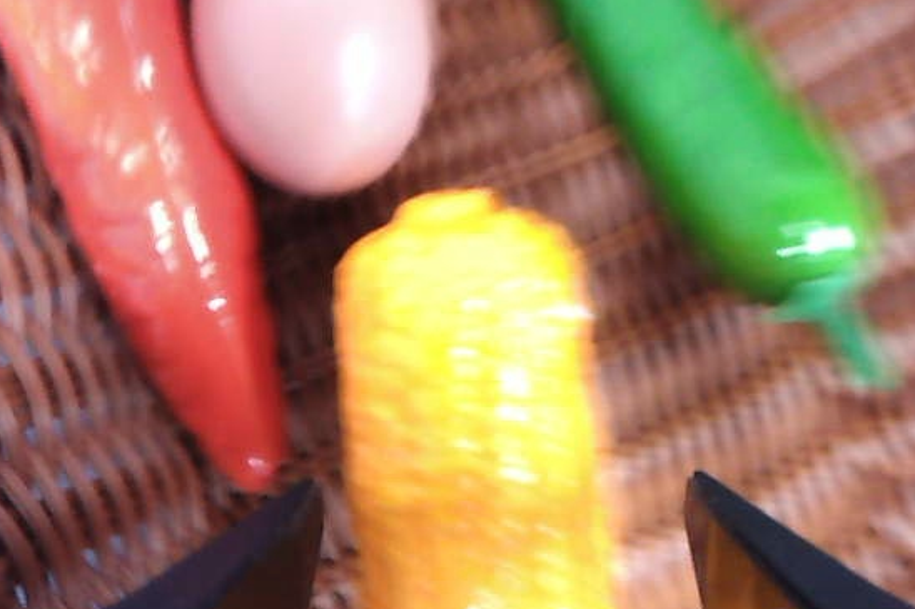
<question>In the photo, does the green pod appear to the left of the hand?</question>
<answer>no</answer>
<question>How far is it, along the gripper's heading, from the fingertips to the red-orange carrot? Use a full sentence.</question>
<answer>The forward distance from the fingertips along the gripper's pointing direction to the red-orange carrot is 2.7cm.</answer>
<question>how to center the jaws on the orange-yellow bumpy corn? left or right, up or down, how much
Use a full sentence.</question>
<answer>To aim the arm at the orange-yellow bumpy corn, jog it 0.5cm left and 0.8cm up.</answer>
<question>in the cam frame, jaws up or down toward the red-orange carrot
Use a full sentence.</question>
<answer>In the camera picture, the jaws need to travel toward the red-orange carrot by going up.</answer>
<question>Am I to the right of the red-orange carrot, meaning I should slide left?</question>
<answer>yes</answer>
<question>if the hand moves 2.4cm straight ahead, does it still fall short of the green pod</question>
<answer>yes</answer>
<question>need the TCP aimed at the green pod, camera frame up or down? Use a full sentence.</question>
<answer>For the fingers to point right at the green pod, the wrist-cam view says move up.</answer>
